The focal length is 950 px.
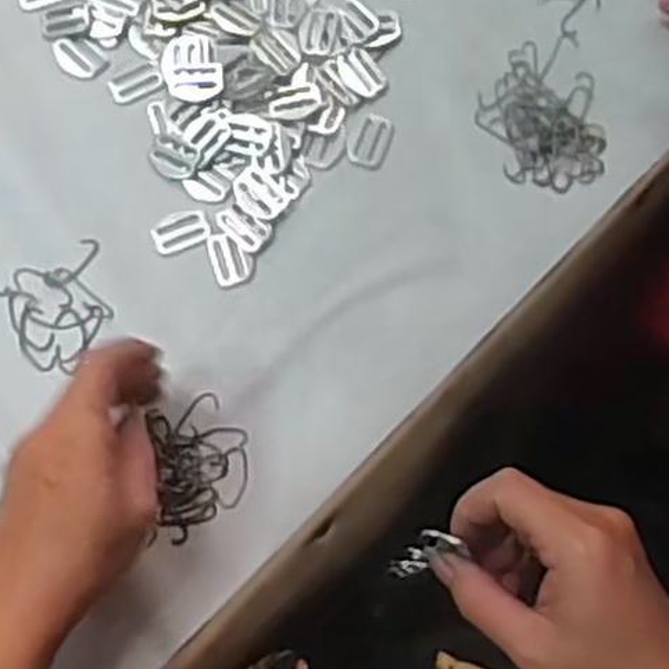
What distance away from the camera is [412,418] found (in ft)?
1.755

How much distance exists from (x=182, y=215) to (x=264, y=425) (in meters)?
0.133

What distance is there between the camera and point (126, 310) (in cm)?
54.6

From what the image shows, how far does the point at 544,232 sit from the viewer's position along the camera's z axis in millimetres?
550

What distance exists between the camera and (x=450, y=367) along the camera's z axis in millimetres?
539

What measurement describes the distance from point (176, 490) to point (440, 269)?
0.194 metres

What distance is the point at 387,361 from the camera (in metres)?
0.540

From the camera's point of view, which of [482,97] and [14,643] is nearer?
[14,643]

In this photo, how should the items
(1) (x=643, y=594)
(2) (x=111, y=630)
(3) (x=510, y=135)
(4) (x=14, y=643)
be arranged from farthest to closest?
1. (3) (x=510, y=135)
2. (2) (x=111, y=630)
3. (4) (x=14, y=643)
4. (1) (x=643, y=594)

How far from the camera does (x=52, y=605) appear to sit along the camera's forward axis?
1.364ft

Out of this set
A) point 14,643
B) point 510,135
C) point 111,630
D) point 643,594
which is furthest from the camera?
point 510,135

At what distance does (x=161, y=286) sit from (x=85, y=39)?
166 mm

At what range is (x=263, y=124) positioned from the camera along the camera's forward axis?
56.6 centimetres

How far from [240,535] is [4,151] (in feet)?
0.874

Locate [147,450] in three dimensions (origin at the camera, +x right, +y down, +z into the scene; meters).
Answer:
(-0.088, 0.055, 0.454)

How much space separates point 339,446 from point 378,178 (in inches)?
6.34

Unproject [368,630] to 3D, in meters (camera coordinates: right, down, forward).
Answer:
(0.023, 0.196, 0.621)

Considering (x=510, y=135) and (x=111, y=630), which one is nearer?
(x=111, y=630)

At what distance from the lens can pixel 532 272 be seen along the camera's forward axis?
545 mm

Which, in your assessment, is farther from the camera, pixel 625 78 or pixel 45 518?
pixel 625 78

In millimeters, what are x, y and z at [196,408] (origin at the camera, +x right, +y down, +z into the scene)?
(-76, 41, 527)

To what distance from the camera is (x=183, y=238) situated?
1.825 ft

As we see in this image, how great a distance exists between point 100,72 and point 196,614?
324 millimetres
